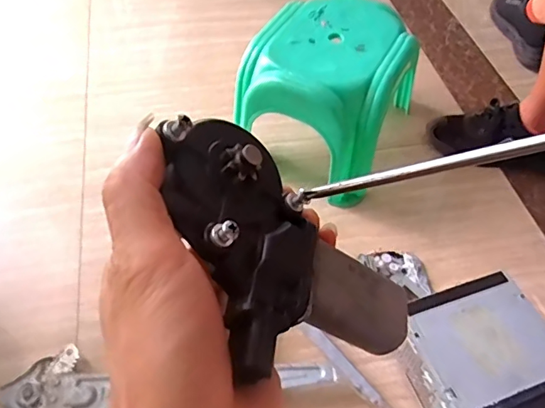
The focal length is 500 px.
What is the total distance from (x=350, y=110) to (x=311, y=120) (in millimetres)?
66

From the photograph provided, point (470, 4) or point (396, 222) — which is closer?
point (396, 222)

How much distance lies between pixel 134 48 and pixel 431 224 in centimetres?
80.1

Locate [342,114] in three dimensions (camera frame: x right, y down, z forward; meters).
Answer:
(0.113, -0.144, 0.797)

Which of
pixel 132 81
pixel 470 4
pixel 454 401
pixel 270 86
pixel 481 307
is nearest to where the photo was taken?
pixel 454 401

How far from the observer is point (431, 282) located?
832 millimetres

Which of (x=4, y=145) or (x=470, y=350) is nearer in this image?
(x=470, y=350)

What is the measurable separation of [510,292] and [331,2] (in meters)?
0.592

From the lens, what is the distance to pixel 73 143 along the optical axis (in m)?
1.021

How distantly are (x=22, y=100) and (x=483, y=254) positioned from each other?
105.8 centimetres

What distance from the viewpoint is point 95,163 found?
3.188 feet

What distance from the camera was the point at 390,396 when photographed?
0.721 m

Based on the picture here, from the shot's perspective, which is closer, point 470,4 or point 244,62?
point 244,62

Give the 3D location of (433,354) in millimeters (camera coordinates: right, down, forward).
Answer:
(207, 193, 641)

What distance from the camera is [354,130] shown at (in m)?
0.815

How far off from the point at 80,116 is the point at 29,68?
0.298 m

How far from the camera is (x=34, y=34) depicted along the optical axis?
127.8cm

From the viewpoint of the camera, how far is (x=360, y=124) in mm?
816

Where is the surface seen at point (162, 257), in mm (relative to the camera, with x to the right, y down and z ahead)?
(-39, 19, 184)

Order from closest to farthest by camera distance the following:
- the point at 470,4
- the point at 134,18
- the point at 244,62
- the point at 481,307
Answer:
1. the point at 481,307
2. the point at 244,62
3. the point at 134,18
4. the point at 470,4

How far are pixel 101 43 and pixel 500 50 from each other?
0.967 metres

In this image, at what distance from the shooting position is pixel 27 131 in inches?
44.41

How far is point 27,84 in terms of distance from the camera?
3.992 feet
